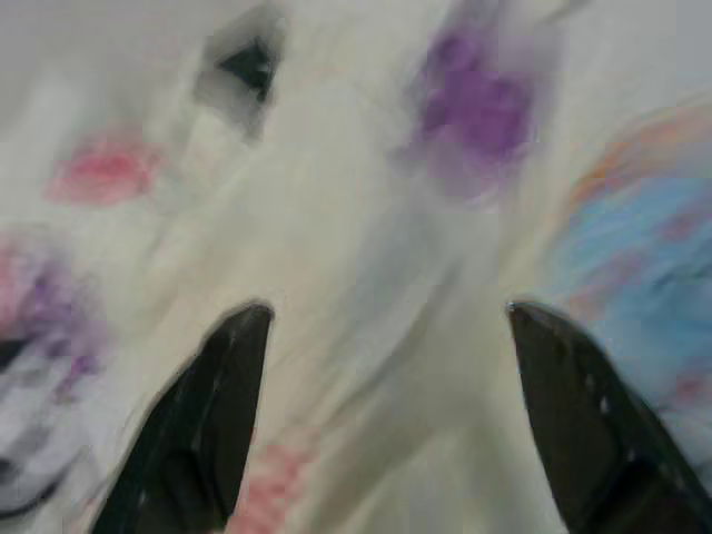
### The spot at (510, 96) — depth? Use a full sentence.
The estimated depth of the spot at (510, 96) from the camera is 8.7 in.

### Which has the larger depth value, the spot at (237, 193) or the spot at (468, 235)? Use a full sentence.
Of the spot at (237, 193) and the spot at (468, 235), the camera is farther from the spot at (237, 193).

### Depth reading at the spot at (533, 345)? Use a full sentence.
The picture puts the spot at (533, 345) at a depth of 3.8 in.

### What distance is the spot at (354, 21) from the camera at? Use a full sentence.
Along the camera's viewing axis, the spot at (354, 21) is 11.2 in out.

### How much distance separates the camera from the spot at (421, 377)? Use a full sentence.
Judging by eye, the spot at (421, 377) is 6.4 in from the camera.

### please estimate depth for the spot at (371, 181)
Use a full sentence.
In this image, the depth of the spot at (371, 181) is roughly 8.4 in.

